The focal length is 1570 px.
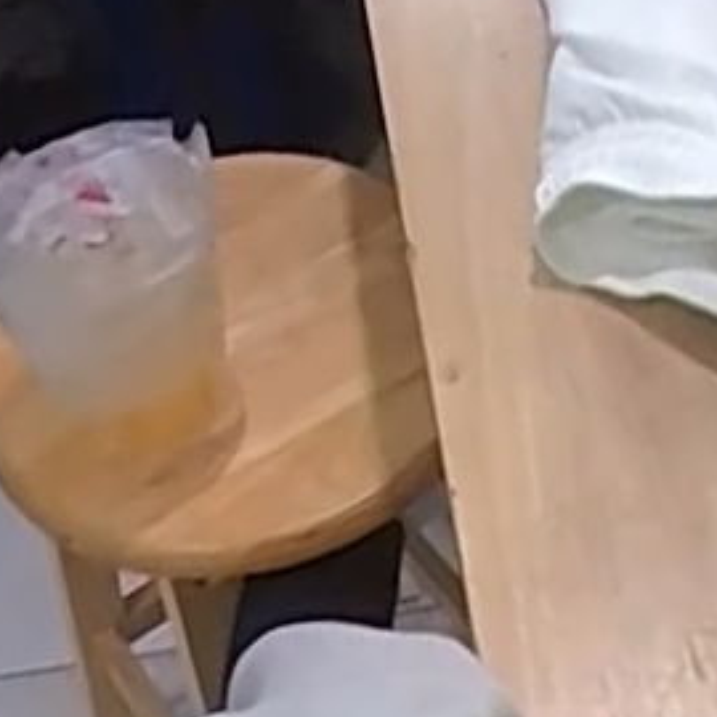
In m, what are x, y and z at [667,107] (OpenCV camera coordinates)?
(0.127, -0.103, 0.635)

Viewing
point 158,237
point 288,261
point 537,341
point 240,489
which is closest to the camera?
point 537,341

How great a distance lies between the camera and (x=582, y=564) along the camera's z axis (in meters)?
0.561

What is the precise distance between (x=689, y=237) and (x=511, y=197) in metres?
0.095

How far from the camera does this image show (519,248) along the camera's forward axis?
67.0cm

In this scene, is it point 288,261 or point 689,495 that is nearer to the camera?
point 689,495

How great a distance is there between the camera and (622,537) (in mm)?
565

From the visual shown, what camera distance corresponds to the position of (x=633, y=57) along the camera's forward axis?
66.0 cm

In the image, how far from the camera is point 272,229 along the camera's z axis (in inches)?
37.54

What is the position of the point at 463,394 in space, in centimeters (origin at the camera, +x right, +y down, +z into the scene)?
(4.1, 1.4, 61.5)

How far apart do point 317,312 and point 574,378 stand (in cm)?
32.5

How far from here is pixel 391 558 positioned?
3.018ft

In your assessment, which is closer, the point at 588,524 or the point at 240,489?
the point at 588,524

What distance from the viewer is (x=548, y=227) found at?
0.632m

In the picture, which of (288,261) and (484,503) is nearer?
(484,503)

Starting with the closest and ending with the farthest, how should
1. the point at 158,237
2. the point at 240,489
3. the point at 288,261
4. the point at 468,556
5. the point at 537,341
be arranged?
the point at 468,556
the point at 537,341
the point at 158,237
the point at 240,489
the point at 288,261

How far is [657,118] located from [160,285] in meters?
0.260

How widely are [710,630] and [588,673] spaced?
0.148ft

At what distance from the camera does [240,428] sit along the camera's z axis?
85.1cm

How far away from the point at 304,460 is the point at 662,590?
34.5 centimetres

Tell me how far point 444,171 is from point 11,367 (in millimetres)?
319

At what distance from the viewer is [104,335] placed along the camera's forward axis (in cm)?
76.6

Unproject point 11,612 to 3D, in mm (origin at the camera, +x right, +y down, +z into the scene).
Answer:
(-335, 245, 1567)
